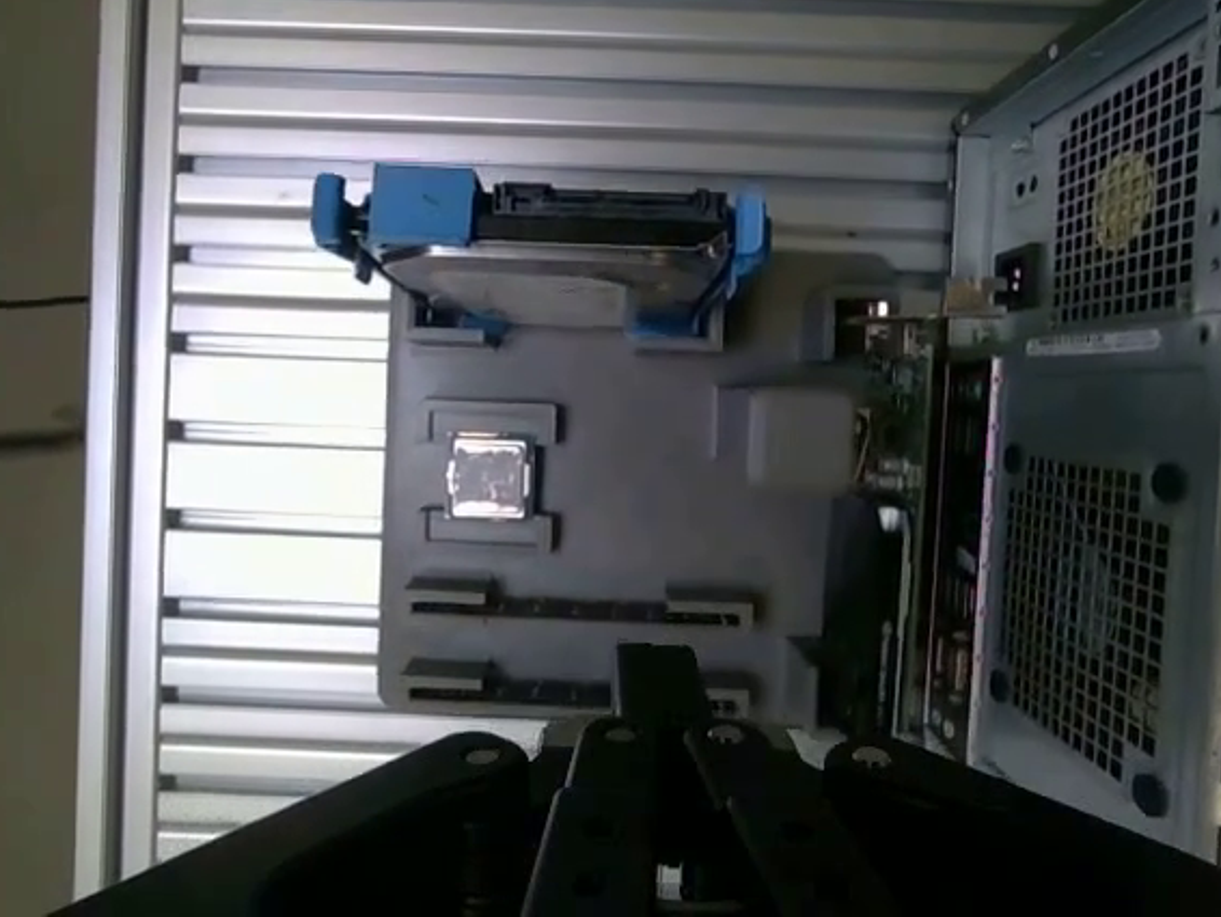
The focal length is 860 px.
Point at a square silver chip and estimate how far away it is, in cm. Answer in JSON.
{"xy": [490, 475], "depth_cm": 35.8}
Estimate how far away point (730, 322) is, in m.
0.368
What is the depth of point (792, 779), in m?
0.098
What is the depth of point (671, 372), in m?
0.368
